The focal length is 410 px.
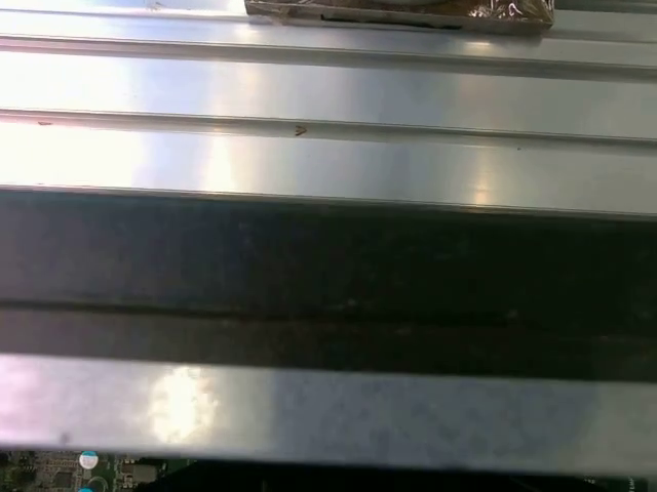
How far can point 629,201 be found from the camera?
0.208 metres

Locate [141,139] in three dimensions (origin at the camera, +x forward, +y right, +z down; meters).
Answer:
(0.211, -0.096, -0.058)

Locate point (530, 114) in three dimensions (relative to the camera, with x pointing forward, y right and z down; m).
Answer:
(0.209, 0.106, -0.071)

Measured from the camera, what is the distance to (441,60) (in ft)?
0.697

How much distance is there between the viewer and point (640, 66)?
0.209 m

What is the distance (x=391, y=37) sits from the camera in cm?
21.3

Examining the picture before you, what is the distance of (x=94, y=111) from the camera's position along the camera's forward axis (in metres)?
0.209

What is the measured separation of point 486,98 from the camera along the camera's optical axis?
8.28 inches

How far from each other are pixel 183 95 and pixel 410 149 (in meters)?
0.121

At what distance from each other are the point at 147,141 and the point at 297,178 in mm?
80

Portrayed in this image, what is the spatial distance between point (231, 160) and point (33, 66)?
11.6cm

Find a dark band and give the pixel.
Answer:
(329, 276)

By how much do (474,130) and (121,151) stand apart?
0.183 meters

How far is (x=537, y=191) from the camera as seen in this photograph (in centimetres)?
21.0

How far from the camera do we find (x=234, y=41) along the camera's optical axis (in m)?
0.213
